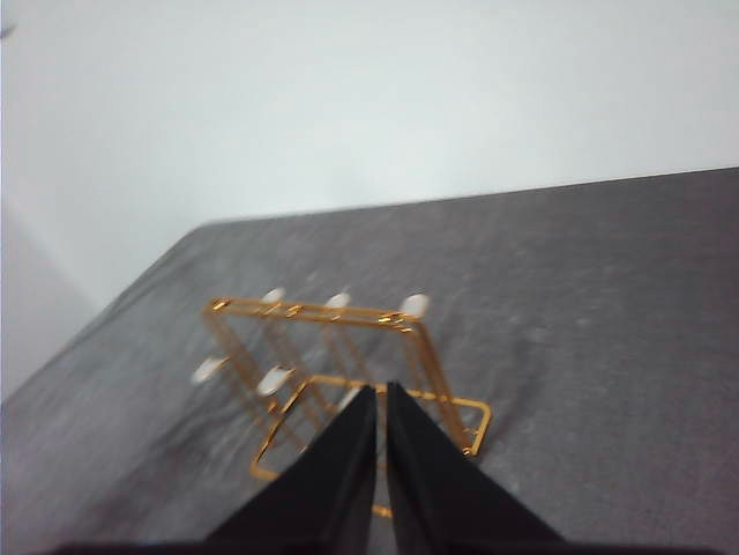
the spot at (x=51, y=273) camera depth: 141 cm.
the spot at (x=196, y=422) depth estimate: 63 cm.
the spot at (x=691, y=123) vs the spot at (x=171, y=165) nearer: The spot at (x=691, y=123).
range to the spot at (x=696, y=507): 37 cm.
the spot at (x=259, y=154) distance from the spot at (x=691, y=123): 68 cm.
